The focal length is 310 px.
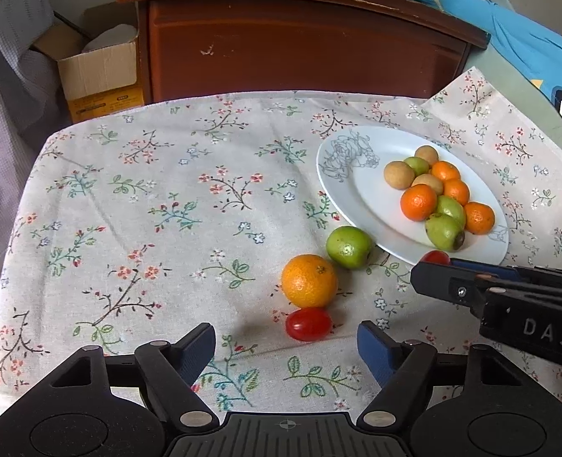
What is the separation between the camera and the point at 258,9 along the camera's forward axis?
27.5cm

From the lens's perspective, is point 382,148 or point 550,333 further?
point 382,148

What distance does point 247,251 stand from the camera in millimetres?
219

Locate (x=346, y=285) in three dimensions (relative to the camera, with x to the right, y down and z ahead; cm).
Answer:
(4.5, 3.9, 21.0)

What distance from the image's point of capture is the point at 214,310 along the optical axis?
0.609ft

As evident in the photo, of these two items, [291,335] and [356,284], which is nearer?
[291,335]

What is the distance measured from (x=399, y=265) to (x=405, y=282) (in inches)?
0.60

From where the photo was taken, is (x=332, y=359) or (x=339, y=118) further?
(x=339, y=118)

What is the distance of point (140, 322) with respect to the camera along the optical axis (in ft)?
0.562

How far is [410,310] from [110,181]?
10.60 inches

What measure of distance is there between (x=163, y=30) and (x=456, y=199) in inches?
13.30

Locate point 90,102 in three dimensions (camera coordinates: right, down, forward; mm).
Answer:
(-304, -206, 405)

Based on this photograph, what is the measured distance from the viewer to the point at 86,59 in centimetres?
34.5

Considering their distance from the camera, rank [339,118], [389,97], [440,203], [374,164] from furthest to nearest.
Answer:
[389,97] > [339,118] > [374,164] > [440,203]

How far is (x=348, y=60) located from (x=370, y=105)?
0.249 feet

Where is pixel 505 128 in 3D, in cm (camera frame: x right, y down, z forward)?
(31.1, -14.8, 34.1)

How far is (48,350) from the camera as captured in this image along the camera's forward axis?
5.70 inches

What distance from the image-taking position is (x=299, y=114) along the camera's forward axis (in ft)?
1.127

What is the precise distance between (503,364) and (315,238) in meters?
0.171

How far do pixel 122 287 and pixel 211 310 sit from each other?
6.3 centimetres

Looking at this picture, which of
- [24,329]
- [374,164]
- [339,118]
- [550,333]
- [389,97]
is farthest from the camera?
[389,97]

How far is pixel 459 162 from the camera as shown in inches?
12.81

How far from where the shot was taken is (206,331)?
5.23 inches
